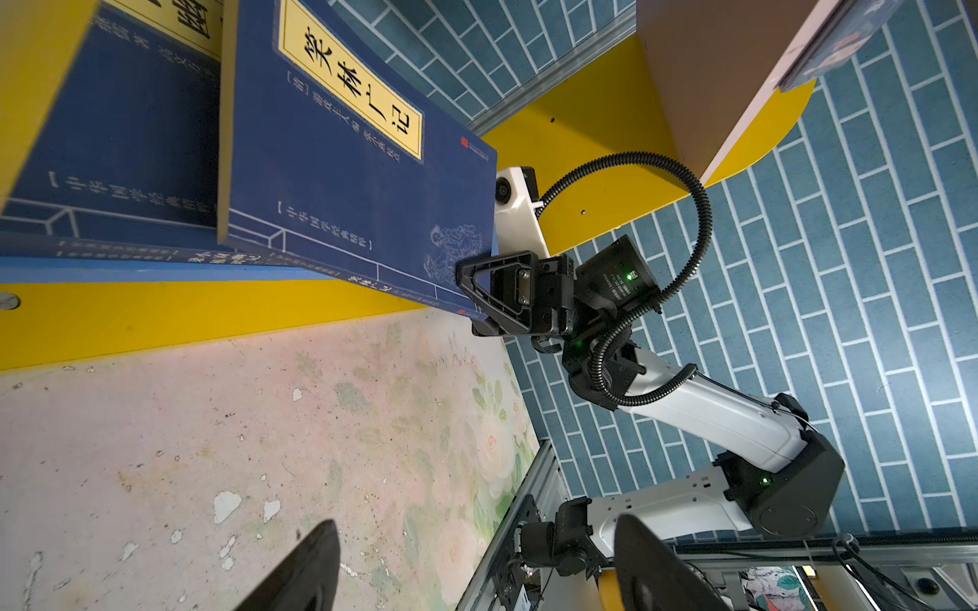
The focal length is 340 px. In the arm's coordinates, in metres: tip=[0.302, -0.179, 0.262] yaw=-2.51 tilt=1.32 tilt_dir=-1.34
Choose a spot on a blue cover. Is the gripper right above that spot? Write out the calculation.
Blue cover: at (375, 217)
Spot straight below the gripper: (116, 575)
Offset right in the picture: about -0.023 m, after correcting for the viewing angle (in raw pixels, the point is right of the landing spot)
Offset up in the picture: about 0.138 m
Picture right, in the arm's axes = (cos(yaw), sin(yaw)) = (cos(-2.51), sin(-2.51)) = (-0.807, -0.590)
Picture up, in the arm's axes = (-sin(yaw), cos(yaw)) = (0.590, -0.807)
Move = offset right * picture right + offset up * picture up = -0.023 * (-0.807, -0.590) + 0.138 * (0.590, -0.807) = (0.100, -0.098) m
Target = tip + move = (0.302, -0.179) + (0.100, -0.098) = (0.402, -0.277) m
Distance to move = sqrt(0.100^2 + (-0.098)^2) = 0.140 m
Lined up (within 0.02 m)? 0.140 >= 0.02, so no
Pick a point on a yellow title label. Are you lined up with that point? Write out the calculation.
Yellow title label: at (307, 43)
Spot straight below the gripper: (116, 575)
Offset right in the picture: about -0.085 m, after correcting for the viewing angle (in raw pixels, the point is right of the landing spot)
Offset up in the picture: about 0.174 m
Picture right, in the arm's axes = (cos(yaw), sin(yaw)) = (cos(-2.51), sin(-2.51)) = (-0.807, -0.590)
Picture up, in the arm's axes = (-sin(yaw), cos(yaw)) = (0.590, -0.807)
Move = offset right * picture right + offset up * picture up = -0.085 * (-0.807, -0.590) + 0.174 * (0.590, -0.807) = (0.171, -0.090) m
Target = tip + move = (0.302, -0.179) + (0.171, -0.090) = (0.473, -0.269) m
Distance to move = sqrt(0.171^2 + (-0.090)^2) = 0.193 m
Lined up (within 0.02 m)? 0.193 >= 0.02, so no
